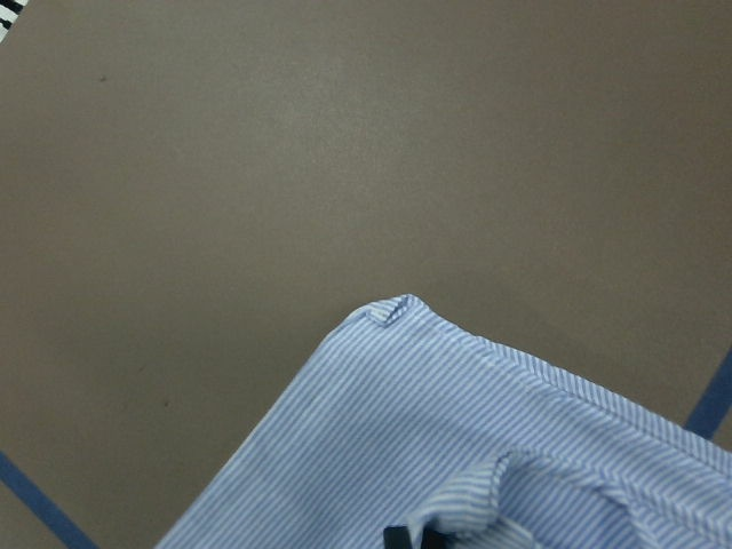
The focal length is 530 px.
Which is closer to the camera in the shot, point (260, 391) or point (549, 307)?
point (549, 307)

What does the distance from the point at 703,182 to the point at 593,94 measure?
5.7cm

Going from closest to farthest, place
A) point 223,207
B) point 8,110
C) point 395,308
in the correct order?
point 395,308, point 223,207, point 8,110

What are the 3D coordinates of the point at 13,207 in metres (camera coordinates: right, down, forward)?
(-0.191, -0.035, 0.284)

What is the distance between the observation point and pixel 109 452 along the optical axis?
0.798 ft

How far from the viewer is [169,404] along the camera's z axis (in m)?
0.240

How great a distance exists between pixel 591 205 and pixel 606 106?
1.72 inches

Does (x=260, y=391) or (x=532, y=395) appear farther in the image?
(x=260, y=391)

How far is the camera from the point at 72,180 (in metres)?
0.279

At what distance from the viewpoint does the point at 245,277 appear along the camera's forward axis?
24.3 cm

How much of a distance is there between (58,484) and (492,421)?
7.93 inches

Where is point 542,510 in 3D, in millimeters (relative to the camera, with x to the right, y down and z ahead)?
(63, 85, 189)

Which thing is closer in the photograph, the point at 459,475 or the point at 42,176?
the point at 459,475

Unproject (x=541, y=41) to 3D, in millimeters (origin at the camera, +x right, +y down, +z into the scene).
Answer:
(77, -102, 233)

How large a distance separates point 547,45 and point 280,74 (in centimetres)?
12.6

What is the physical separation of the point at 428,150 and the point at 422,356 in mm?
91

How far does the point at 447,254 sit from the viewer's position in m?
0.224

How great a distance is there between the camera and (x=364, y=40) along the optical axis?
25.5cm

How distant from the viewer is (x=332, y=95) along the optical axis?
0.829ft

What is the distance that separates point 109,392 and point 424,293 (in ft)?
0.510

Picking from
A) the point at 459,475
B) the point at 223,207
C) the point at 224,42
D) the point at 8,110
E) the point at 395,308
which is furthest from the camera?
the point at 8,110

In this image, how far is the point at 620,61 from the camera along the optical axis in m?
0.224

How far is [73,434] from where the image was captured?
0.249 m
